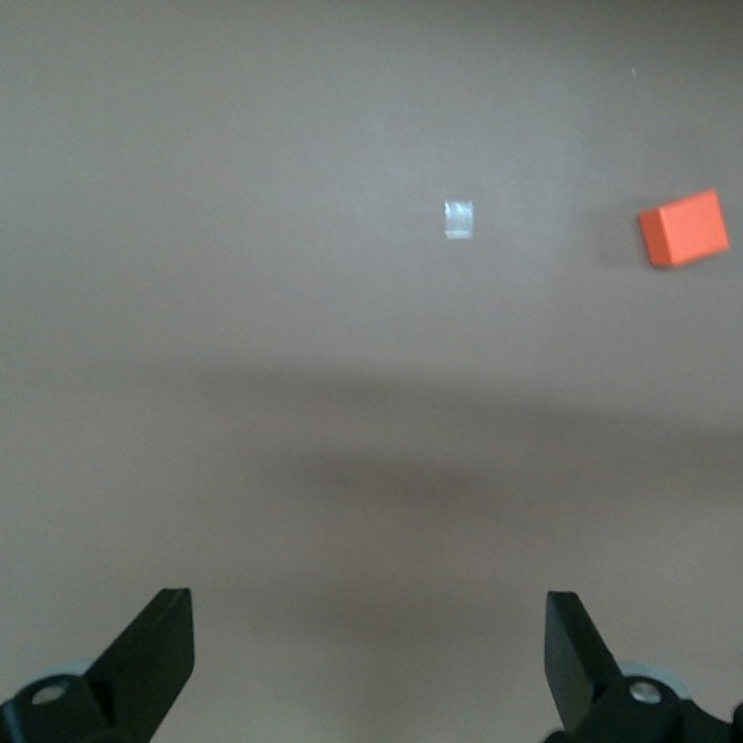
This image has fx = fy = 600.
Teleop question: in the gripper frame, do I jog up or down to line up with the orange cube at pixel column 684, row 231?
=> For pointing at the orange cube at pixel column 684, row 231, the required vertical shift in the gripper's own frame is up.
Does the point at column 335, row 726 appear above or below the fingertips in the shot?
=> In the shot, the point at column 335, row 726 is below the fingertips.
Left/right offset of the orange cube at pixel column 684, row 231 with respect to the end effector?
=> For the orange cube at pixel column 684, row 231: 238 mm to the right.
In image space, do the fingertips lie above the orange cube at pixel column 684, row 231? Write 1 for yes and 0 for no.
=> 0.
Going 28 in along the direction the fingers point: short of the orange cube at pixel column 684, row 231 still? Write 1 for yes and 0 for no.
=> 0
